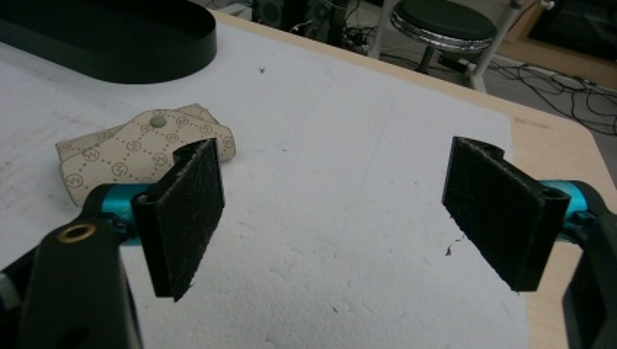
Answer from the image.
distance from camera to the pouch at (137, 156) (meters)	0.203
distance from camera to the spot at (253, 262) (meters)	0.194
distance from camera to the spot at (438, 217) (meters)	0.240
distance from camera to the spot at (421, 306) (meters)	0.189
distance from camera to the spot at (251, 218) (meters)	0.215
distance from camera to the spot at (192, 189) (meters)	0.089
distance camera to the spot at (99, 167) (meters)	0.192
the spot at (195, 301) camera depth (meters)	0.173
